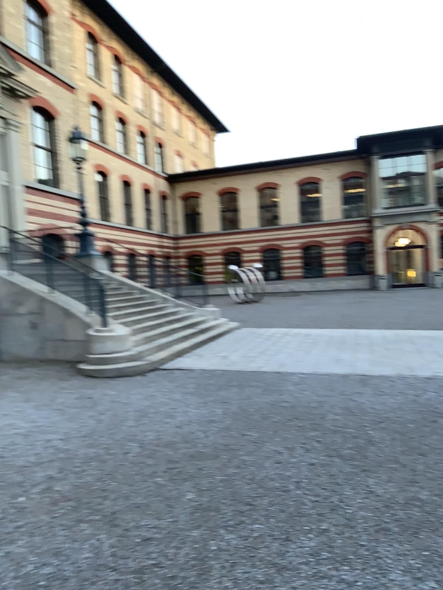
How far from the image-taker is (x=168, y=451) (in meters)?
4.42

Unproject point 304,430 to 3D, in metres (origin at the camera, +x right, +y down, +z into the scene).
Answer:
(0.83, 1.41, 4.88)

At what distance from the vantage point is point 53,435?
4.94m

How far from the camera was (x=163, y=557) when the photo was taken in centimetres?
279

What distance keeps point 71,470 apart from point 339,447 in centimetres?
232

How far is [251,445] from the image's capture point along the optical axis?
455 centimetres

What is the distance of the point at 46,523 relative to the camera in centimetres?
318

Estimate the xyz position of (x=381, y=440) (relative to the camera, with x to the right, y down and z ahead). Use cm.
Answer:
(148, 140, 454)

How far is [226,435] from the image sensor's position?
4816 mm

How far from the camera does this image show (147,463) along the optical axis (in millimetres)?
4164

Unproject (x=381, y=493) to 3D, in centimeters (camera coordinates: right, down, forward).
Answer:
(113, 145, 348)

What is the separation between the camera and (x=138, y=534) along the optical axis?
303 cm

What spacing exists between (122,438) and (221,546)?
2.18 meters

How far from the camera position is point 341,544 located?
2.83 meters
